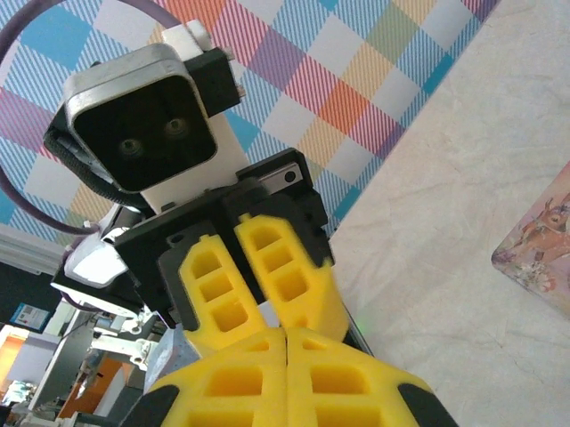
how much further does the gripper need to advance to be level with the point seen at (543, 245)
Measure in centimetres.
20.8 cm
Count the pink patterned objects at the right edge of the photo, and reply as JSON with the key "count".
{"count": 1}
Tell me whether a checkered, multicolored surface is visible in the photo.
Yes, a checkered, multicolored surface is visible.
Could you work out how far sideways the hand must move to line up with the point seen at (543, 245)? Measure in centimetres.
24.0 cm to the right
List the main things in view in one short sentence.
In view are yellow gripper fingers, another robot gripper with a camera mounted on it, a purple cable, a colorful checkered surface, a pale marbled surface and part of a pink patterned object.
